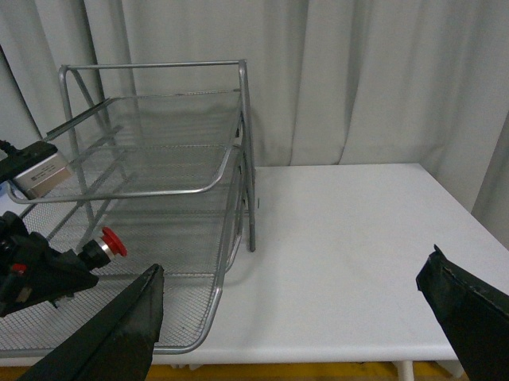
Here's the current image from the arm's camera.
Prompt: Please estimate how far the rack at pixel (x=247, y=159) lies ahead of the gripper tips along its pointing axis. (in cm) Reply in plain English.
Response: The fingertips would draw level with the rack at pixel (x=247, y=159) after a forward move of 35.6 centimeters.

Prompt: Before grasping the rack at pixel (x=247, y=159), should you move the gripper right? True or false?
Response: false

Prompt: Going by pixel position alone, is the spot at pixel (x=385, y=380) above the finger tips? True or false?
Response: False.

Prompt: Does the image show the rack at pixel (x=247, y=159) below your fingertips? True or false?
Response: False.

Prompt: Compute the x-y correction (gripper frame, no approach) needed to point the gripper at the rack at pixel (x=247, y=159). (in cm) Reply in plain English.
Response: To center the rack at pixel (x=247, y=159) on the tool axis, the gripper moves 2.0 centimeters to the left and 12.0 centimeters down.

